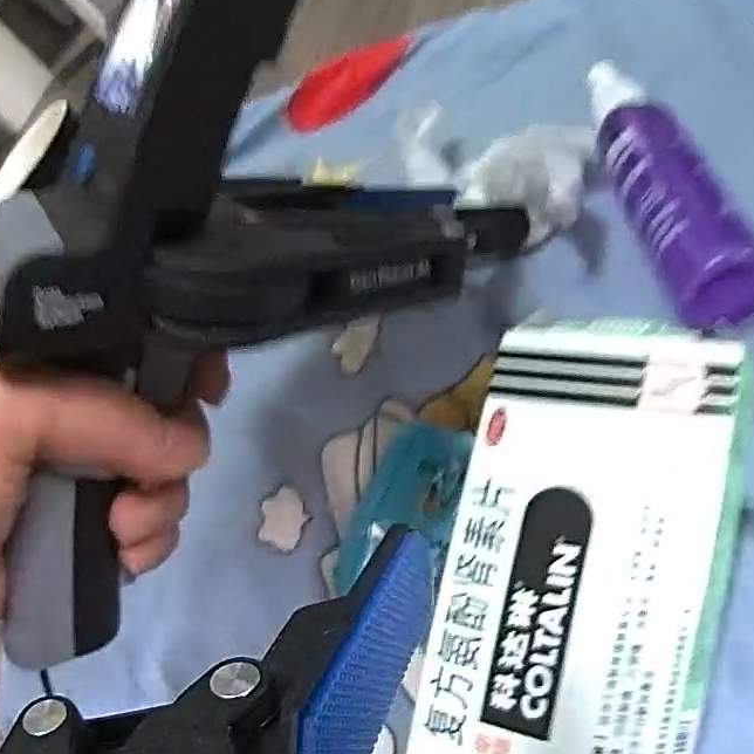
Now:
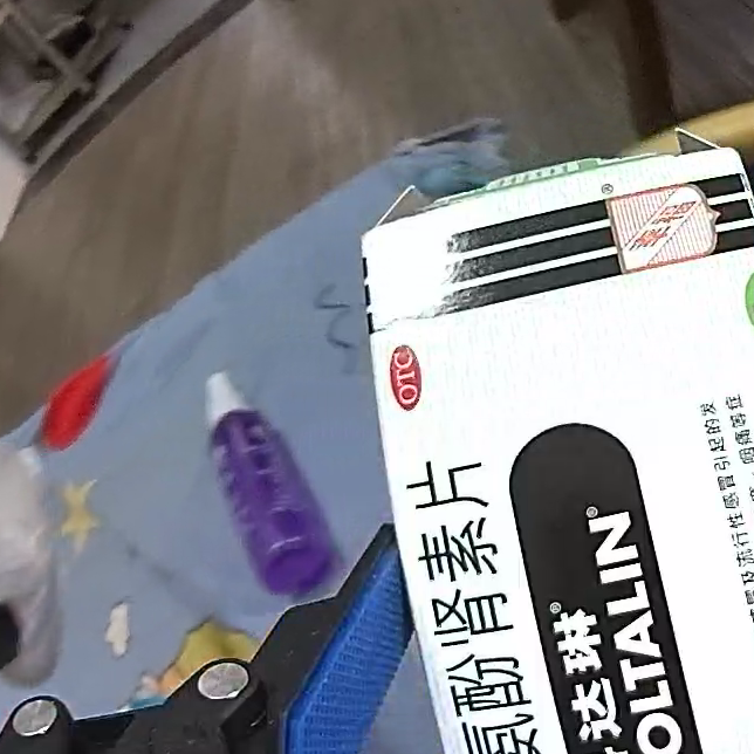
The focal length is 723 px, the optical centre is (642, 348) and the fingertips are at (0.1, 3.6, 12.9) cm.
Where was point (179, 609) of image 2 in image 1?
[475, 326]
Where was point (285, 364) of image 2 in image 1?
[704, 72]
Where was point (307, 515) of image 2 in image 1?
[752, 233]
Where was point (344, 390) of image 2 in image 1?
out of view
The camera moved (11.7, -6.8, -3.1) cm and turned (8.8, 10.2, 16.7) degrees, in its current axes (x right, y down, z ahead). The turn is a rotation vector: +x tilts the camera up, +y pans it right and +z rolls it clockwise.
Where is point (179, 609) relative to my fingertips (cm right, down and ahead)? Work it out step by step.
In image 1: (475, 326)
Lens distortion: too large to triangulate
Estimated depth ≈ 26.8 cm
Right of the camera ≈ -21.5 cm
Down from the camera ≈ 12.1 cm
Offset = (right, down, depth) - fingertips = (-21.5, 12.1, 26.8) - (0.1, 3.6, 12.9) = (-21.6, 8.5, 13.9) cm
Is that point where the fingertips would close? no
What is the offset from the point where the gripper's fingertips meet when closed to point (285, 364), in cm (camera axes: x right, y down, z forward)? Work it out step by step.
In image 1: (704, 72)
Lens distortion: too large to triangulate
Estimated depth ≈ 30.8 cm
Right of the camera ≈ -16.7 cm
Down from the camera ≈ 0.7 cm
Offset = (right, down, depth) - fingertips = (-16.7, 0.7, 30.8) - (0.1, 3.6, 12.9) = (-16.8, -2.9, 17.9) cm
Is that point where the fingertips would close? no
